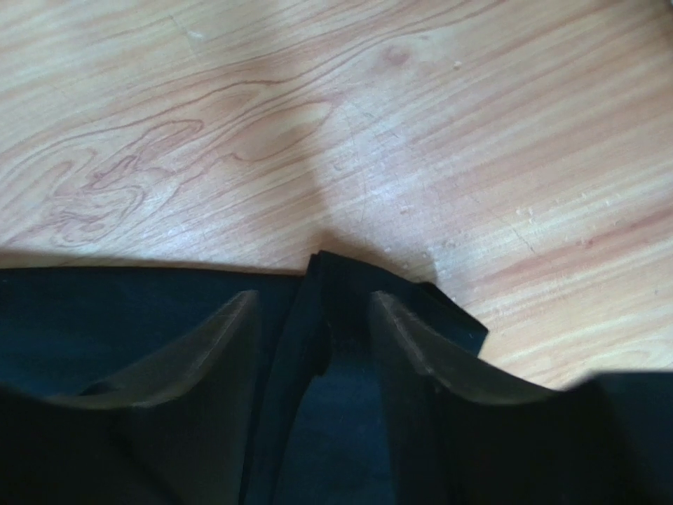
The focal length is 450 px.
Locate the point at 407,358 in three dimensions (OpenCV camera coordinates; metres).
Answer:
(0.015, 0.022, 0.095)

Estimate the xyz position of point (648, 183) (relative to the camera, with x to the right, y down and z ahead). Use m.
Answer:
(0.143, -0.032, 0.212)

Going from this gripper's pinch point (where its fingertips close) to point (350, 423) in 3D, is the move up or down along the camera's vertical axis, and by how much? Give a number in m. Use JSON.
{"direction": "down", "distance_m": 0.074}

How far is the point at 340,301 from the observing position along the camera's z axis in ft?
0.678

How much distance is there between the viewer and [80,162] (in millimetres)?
176

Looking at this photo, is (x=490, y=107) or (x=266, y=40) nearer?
(x=266, y=40)

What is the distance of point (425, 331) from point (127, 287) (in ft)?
0.471

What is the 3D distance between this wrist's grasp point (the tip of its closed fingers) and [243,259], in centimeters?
6.3

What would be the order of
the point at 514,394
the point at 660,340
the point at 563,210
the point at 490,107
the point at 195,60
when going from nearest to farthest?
the point at 514,394 < the point at 195,60 < the point at 490,107 < the point at 563,210 < the point at 660,340

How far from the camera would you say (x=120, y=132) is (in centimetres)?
17.4

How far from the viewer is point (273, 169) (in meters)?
0.187

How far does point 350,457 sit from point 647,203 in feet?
0.643

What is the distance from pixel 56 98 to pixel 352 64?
11.5cm

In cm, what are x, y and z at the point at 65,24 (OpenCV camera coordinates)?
(-9.9, -8.3, 15.8)

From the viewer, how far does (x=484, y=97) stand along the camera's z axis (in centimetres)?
18.8

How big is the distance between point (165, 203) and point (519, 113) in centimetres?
15.3

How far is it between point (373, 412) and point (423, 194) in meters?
0.117

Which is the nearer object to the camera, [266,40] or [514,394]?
[514,394]

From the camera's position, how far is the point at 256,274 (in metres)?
0.204

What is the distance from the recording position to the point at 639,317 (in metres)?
0.241

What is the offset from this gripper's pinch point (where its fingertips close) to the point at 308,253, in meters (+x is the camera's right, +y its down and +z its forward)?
(-0.005, -0.016, 0.054)

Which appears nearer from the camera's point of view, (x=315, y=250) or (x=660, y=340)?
(x=315, y=250)

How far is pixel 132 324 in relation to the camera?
201 millimetres

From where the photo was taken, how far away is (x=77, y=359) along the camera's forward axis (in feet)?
0.669

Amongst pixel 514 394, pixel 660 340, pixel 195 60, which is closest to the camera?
pixel 514 394

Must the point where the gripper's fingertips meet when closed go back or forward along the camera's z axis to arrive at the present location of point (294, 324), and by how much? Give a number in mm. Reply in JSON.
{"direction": "forward", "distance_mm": 61}

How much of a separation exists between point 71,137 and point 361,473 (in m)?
0.221
